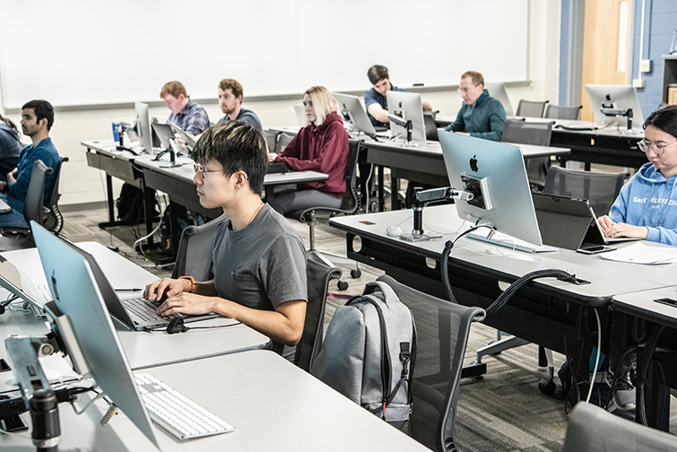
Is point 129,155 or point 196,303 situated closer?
point 196,303

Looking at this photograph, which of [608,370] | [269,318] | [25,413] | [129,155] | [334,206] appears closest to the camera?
[25,413]

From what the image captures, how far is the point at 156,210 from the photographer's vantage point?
21.9 ft

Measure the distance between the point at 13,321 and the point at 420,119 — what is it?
4.39 meters

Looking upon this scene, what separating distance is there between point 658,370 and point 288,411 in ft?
4.07

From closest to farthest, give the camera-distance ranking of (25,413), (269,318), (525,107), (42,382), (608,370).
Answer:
1. (42,382)
2. (25,413)
3. (269,318)
4. (608,370)
5. (525,107)

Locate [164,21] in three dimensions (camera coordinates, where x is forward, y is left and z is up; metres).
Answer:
(7.96, 1.70, 2.00)

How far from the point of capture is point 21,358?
1.30 m

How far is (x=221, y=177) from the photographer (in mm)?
2227

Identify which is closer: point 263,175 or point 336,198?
point 263,175

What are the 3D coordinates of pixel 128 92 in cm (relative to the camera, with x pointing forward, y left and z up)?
(793, 205, 130)

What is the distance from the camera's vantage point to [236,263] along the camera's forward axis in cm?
226

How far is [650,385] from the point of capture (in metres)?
2.35

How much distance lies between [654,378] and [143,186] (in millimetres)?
4181

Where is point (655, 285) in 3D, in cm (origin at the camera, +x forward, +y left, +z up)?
(243, -93, -18)

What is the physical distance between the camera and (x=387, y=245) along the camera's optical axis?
3270 millimetres

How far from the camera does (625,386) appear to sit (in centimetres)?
252

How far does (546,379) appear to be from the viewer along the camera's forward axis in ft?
11.1

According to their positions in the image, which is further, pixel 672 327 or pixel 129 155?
pixel 129 155

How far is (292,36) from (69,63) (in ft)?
7.61

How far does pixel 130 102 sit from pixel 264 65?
4.80 feet

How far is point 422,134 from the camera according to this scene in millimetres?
6323

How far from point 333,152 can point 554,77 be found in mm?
5942
